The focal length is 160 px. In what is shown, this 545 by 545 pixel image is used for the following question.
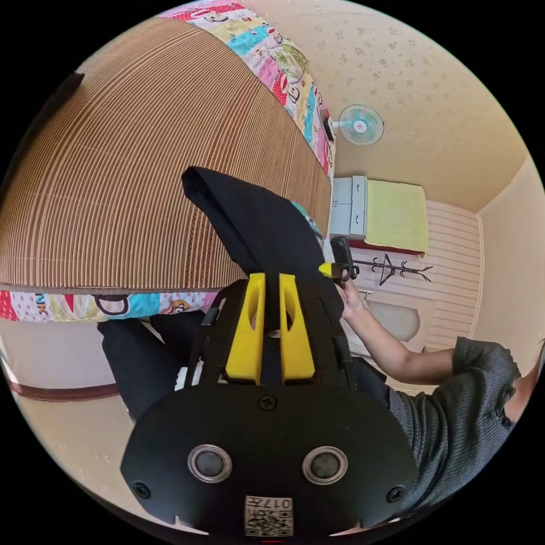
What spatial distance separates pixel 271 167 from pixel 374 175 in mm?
1940

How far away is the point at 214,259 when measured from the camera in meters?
0.371

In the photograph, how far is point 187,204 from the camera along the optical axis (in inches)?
11.41

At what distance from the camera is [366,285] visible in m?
2.056

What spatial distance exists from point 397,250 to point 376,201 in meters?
0.687

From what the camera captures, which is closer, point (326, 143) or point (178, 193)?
point (178, 193)

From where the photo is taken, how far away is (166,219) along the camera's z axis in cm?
26.0

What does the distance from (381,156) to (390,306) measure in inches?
76.74

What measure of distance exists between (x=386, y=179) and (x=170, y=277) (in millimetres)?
2499

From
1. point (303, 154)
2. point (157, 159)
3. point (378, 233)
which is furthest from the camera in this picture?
point (378, 233)

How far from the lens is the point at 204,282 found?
0.354 metres

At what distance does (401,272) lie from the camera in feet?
5.776

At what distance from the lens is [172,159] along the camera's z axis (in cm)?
23.5

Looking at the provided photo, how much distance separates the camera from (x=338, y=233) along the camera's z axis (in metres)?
1.840

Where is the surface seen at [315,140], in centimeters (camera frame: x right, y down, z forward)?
(26.5, -86.7, 76.6)

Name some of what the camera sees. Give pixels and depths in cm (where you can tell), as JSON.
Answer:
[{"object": "white cabinet", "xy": [346, 204], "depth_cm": 179.1}, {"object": "patterned quilt", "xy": [284, 62]}, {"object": "yellow cloth", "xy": [394, 216], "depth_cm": 156.8}, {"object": "floor", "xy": [68, 443]}, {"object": "black pants", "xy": [256, 230]}, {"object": "wall fan", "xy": [357, 125]}]

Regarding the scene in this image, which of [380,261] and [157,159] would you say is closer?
[157,159]

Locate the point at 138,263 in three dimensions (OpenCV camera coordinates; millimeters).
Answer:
(-244, -27, 227)
